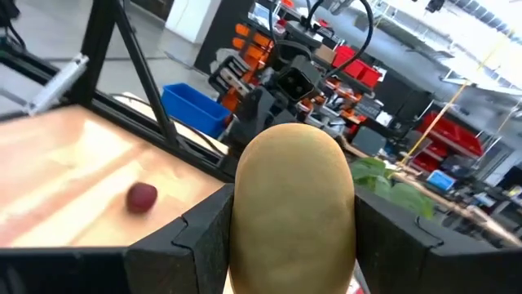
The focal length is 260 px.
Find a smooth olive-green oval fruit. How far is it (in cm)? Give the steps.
Pixel: (292, 229)
Endpoints: (232, 209), (353, 209)
Size in the image = 353 - 232 = 121 px
Physical size ~ 4.1 cm
Depth = focal length * physical size / size in the image = 260 * 4.1 / 121 = 8.8 cm
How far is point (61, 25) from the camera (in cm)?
340.6
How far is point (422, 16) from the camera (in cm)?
458.1
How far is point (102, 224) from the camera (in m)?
0.355
